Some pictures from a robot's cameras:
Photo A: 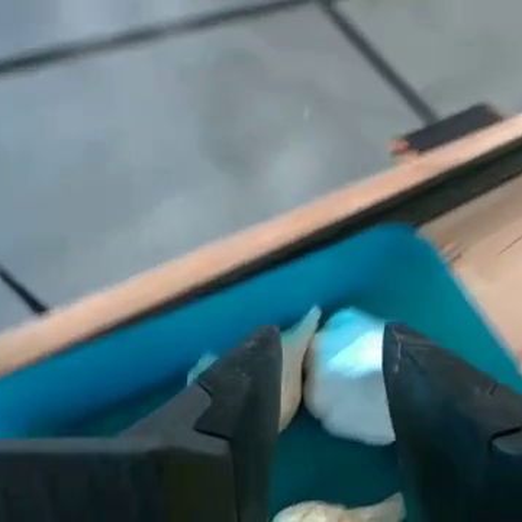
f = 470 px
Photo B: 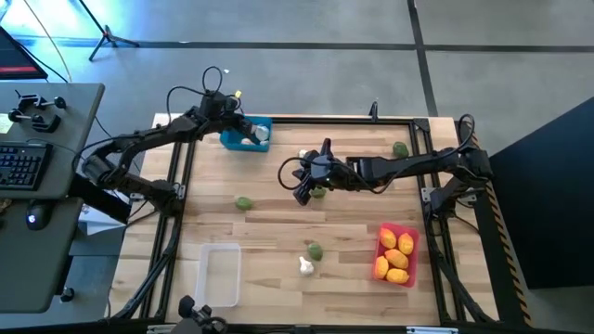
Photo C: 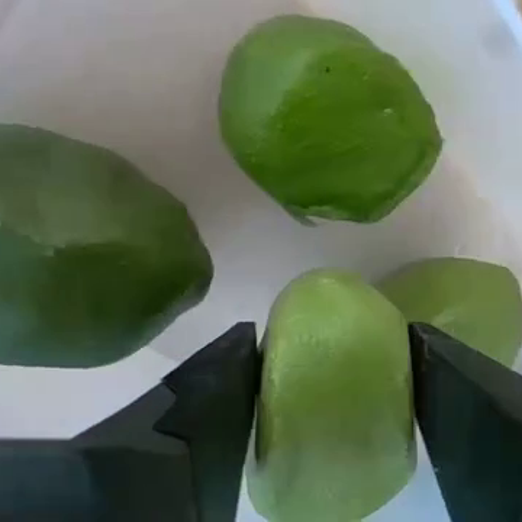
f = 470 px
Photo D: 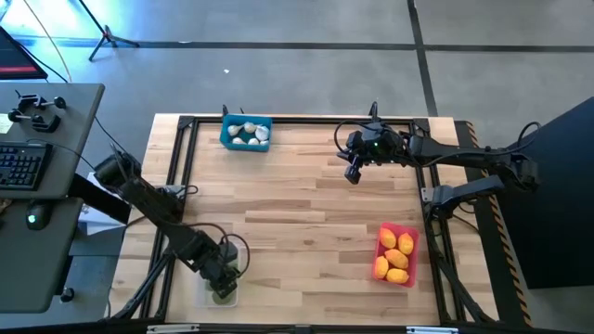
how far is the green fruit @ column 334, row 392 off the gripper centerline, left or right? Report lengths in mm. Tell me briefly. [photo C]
Maybe 3 mm left.
